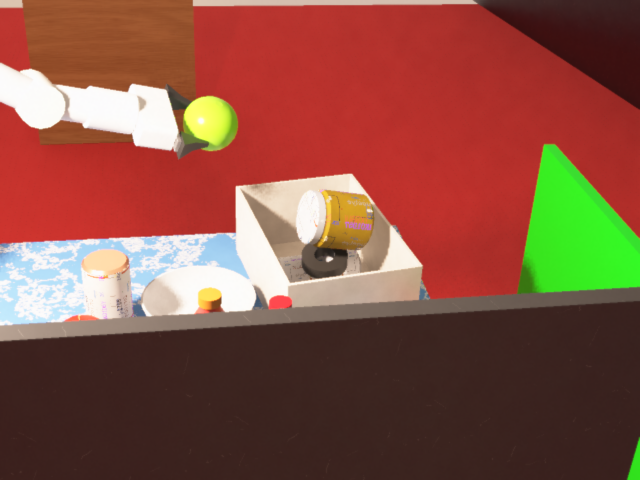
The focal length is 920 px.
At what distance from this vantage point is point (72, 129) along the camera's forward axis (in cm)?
381.8

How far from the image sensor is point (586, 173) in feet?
12.506

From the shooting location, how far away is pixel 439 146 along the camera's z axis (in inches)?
156.84

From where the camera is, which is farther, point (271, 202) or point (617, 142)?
point (617, 142)

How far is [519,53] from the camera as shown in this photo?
16.701 ft

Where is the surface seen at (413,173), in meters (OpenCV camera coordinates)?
(0.382, -0.272, 3.746)

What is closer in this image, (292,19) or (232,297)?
(232,297)

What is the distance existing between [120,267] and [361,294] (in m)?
0.338

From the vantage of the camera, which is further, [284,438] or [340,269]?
[340,269]

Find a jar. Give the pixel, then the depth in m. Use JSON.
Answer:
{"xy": [335, 219], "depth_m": 1.342}

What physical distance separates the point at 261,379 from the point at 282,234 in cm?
84.5

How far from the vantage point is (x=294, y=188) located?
1.521m

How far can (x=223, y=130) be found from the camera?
136.3cm

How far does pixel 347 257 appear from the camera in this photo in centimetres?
140.4

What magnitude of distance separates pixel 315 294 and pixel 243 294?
159 mm

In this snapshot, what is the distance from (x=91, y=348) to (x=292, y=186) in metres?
0.862

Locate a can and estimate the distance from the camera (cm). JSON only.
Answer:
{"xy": [107, 284], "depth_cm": 126.2}

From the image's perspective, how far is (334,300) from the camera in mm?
1285

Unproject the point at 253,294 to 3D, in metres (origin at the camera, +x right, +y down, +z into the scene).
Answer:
(-0.098, 0.081, 1.353)
